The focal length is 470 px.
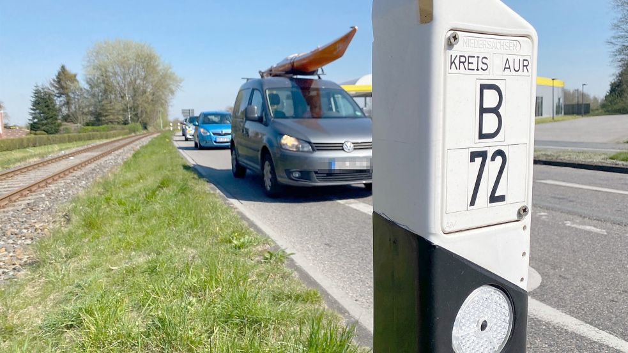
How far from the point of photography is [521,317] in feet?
4.27

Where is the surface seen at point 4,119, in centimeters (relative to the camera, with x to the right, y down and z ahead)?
(-4033, -750, 6181)

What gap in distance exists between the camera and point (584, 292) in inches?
132

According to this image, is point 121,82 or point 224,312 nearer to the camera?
point 224,312

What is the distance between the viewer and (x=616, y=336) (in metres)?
2.68

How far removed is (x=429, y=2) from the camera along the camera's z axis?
3.59 ft

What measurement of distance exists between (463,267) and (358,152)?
19.0 ft

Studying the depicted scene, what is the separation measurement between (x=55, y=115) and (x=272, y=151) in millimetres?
58989

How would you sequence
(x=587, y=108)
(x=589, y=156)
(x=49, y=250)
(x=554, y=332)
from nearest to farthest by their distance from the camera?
(x=554, y=332) → (x=49, y=250) → (x=589, y=156) → (x=587, y=108)

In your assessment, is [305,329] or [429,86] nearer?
[429,86]

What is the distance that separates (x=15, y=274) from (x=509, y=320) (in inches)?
181

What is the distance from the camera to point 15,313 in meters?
2.99

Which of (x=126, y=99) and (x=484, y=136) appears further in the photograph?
(x=126, y=99)

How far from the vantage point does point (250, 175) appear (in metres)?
10.9

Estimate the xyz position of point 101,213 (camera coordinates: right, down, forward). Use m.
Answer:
(-2.58, 0.45, 5.76)

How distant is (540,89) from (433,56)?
6562cm

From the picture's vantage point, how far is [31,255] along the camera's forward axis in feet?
16.9

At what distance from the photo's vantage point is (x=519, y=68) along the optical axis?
125 cm

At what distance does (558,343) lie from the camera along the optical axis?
2627 mm

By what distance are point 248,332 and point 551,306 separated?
2046mm

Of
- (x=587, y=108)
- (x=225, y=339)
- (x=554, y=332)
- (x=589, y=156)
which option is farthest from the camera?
(x=587, y=108)

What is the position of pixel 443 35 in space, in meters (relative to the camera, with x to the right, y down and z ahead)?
(0.30, -0.33, 1.11)

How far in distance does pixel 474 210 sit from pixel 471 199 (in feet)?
0.11
